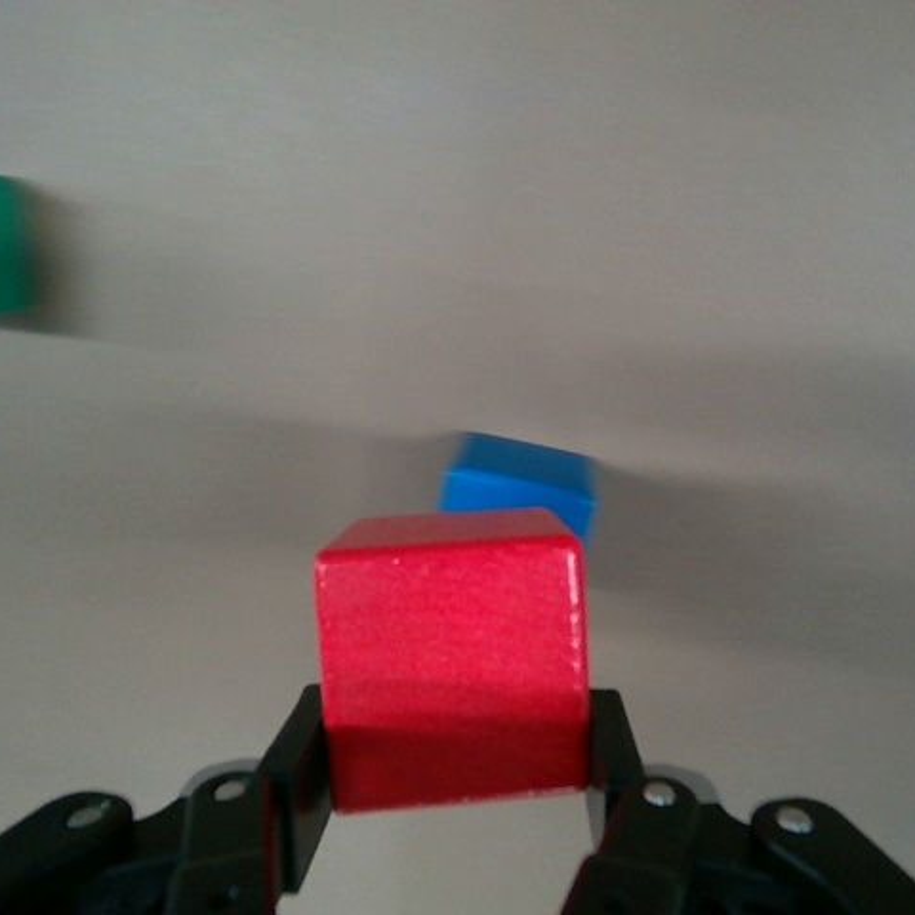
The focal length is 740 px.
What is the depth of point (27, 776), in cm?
35.2
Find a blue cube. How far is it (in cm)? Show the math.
Location: (498, 471)
Endpoints: (448, 469), (596, 499)
Size in pixels = √((596 - 448)² + (499 - 469)²) = 151 px
Real size ≈ 5.0 cm
Distance = focal length · real size / size in pixels = 740 · 5.0 / 151 = 24.5 cm
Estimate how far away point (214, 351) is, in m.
0.284
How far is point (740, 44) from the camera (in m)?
0.242
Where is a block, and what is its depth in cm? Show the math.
Location: (450, 614)
Endpoints: (322, 667), (587, 650)
Size in pixels = √((587 - 322)² + (667 - 650)²) = 266 px
Real size ≈ 5.0 cm
Distance = focal length · real size / size in pixels = 740 · 5.0 / 266 = 13.9 cm
